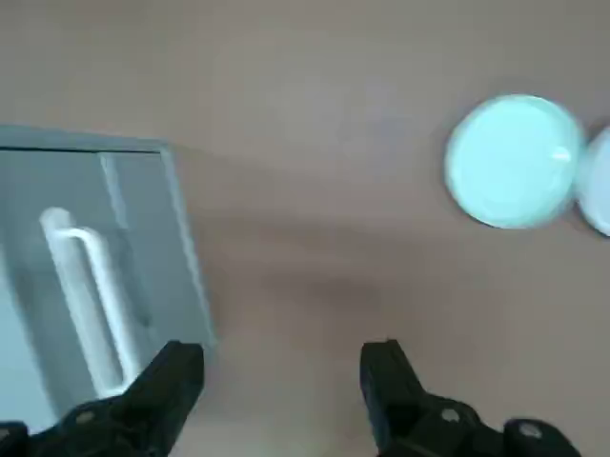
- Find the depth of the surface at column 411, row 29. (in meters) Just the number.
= 0.511
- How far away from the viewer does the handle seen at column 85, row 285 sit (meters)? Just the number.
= 0.346
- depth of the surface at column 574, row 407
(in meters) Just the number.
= 0.600
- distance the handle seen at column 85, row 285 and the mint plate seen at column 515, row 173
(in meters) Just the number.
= 0.566
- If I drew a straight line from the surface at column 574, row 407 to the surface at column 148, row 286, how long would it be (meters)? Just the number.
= 0.688
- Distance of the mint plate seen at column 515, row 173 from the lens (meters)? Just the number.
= 0.537
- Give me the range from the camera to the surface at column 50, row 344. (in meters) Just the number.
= 0.313
